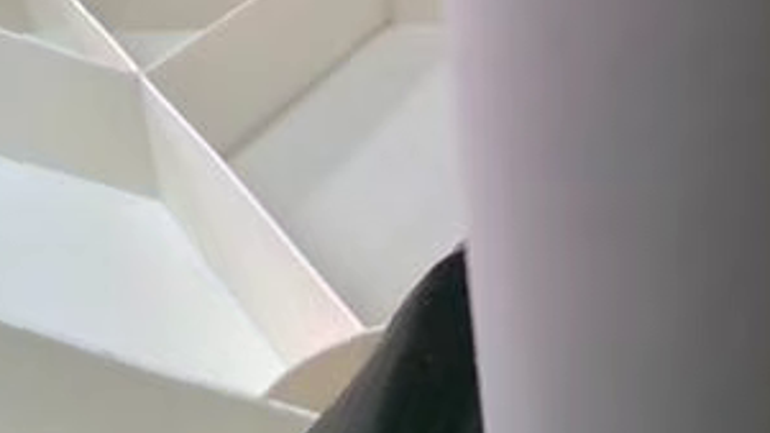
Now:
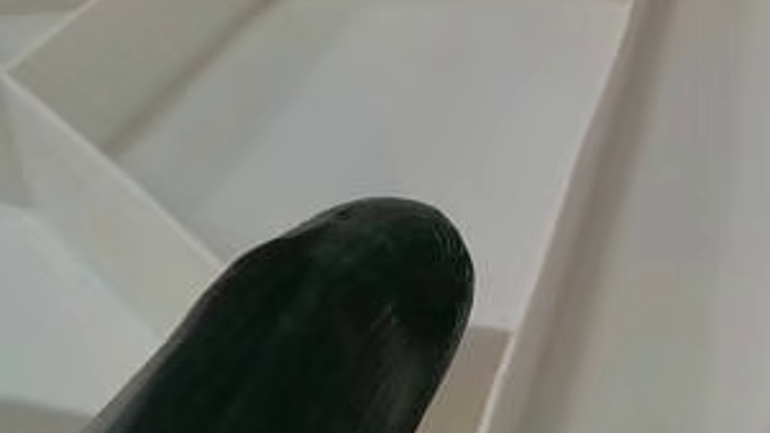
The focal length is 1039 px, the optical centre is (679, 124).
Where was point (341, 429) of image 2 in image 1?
on the gripper
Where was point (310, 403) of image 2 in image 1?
on the gripper
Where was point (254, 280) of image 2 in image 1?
on the gripper
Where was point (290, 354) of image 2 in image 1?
on the gripper
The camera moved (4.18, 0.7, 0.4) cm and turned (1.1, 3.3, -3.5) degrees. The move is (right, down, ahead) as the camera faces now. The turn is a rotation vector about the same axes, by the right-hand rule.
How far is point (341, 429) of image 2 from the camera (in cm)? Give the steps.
Match in image 1: it moves with the camera, so can't triangulate
Estimated depth ~ 6.9 cm
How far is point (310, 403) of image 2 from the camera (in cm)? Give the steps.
Match in image 1: it moves with the camera, so can't triangulate
Estimated depth ~ 6.7 cm
